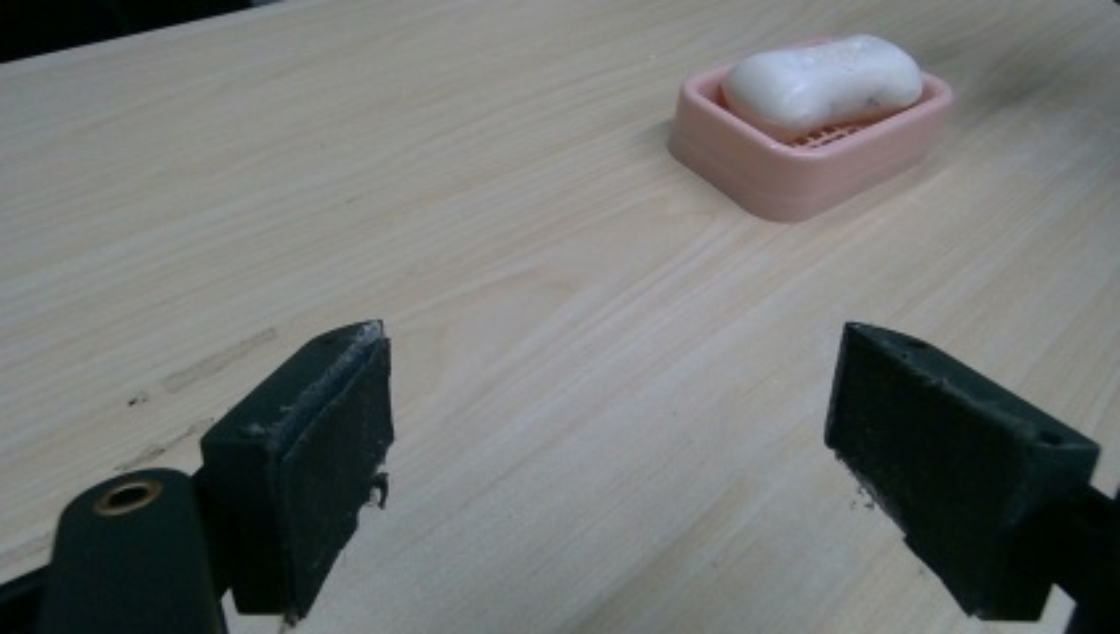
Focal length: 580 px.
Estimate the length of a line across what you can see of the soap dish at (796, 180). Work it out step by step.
Real span ≈ 12.5 cm
Opposite edges: (672, 138), (925, 151)
Span in pixels = √((925 − 672)² + (151 − 138)²) = 253 px
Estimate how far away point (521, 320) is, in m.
0.218
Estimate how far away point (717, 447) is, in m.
0.185
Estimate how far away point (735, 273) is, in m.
0.237
